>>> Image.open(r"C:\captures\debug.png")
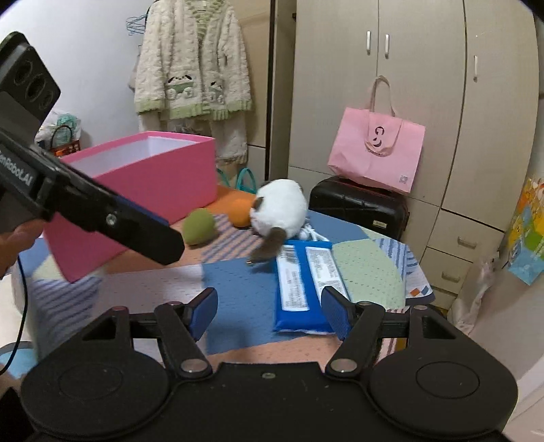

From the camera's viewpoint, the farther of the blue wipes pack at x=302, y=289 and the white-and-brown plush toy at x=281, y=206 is the white-and-brown plush toy.
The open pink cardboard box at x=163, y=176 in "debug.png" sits 31.2 cm from the camera.
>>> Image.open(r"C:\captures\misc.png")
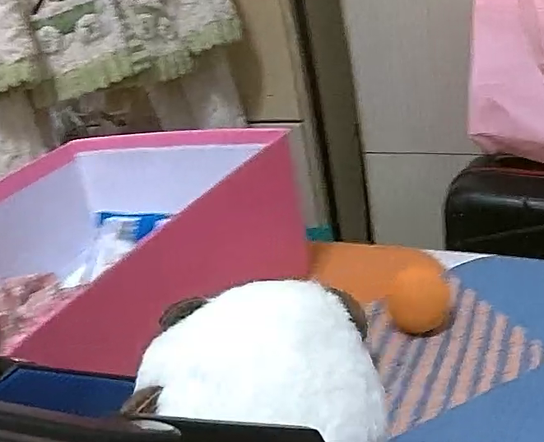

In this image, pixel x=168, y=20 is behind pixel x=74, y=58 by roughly 16.7 cm.
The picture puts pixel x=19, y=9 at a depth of 90.6 cm.
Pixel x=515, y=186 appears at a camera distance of 87.6 cm.
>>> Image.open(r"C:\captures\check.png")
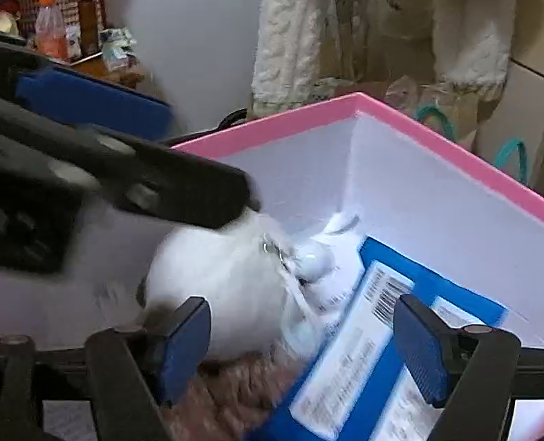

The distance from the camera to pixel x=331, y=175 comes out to 33.3 cm.
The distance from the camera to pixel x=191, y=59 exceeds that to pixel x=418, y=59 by 20.1 cm.
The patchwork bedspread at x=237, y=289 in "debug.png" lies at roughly 25.2 cm from the camera.
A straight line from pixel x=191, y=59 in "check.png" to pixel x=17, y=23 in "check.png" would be 55.4 cm long.
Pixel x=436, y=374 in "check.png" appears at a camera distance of 10.4 cm.
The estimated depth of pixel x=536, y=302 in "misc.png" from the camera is 36.7 cm.
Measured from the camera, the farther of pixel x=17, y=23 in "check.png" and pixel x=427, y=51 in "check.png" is pixel x=427, y=51 in "check.png".
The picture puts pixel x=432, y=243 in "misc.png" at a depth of 117.7 cm.
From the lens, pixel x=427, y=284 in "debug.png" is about 38.9 cm away.
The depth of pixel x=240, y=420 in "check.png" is 20.2 cm.
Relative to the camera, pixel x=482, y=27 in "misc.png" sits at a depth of 90.1 cm.
